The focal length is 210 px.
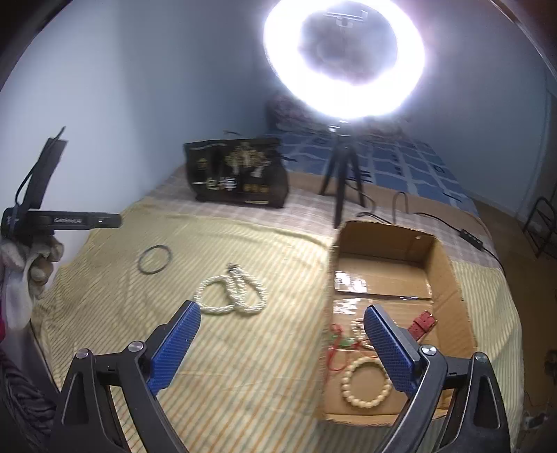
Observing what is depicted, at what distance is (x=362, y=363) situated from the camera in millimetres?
198

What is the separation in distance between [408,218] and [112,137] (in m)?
0.76

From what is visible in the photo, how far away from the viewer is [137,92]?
388mm

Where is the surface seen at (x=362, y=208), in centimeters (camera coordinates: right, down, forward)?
(18.4, -7.5, 45.4)

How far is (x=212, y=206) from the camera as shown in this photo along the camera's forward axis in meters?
0.47

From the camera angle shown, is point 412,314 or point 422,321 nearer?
point 422,321

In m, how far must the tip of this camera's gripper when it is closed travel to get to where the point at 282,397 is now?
0.14

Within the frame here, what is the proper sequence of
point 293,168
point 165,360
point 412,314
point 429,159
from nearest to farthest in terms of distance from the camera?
1. point 165,360
2. point 412,314
3. point 293,168
4. point 429,159

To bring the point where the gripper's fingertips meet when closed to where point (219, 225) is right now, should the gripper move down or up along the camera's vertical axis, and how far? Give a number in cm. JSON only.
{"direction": "up", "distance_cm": 7.0}

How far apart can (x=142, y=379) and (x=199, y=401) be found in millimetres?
192

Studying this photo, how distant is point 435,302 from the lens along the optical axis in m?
0.24

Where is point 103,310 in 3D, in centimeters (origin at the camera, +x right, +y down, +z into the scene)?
(-29.7, 11.5, 25.6)

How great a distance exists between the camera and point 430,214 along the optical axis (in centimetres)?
43.0

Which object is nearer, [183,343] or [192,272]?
[183,343]

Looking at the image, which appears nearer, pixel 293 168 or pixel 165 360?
pixel 165 360

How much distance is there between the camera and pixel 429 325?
0.17m

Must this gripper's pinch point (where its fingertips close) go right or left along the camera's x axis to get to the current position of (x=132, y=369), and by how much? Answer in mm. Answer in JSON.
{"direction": "left", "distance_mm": 51}

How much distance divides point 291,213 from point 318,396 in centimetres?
34.1

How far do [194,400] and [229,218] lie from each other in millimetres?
340

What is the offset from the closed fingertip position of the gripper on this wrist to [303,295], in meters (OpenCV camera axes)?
(0.030, 0.036, 0.157)

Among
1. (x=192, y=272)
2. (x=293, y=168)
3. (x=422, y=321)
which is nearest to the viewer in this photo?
(x=422, y=321)

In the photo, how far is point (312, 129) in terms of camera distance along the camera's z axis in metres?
1.03

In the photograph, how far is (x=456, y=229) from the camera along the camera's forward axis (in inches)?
14.96

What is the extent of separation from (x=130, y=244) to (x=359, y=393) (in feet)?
1.57

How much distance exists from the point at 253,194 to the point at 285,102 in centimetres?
82.9

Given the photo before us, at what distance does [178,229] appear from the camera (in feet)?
1.33

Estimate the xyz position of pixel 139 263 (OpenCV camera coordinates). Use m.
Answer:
(-0.260, 0.040, 0.335)
